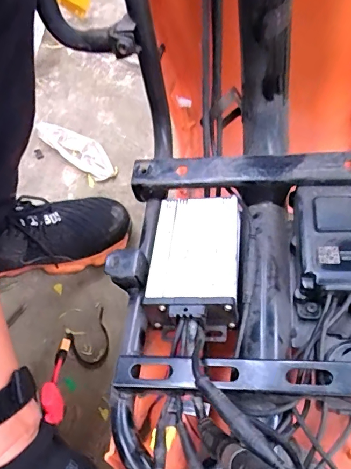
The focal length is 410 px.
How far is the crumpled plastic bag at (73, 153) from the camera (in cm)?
68.4
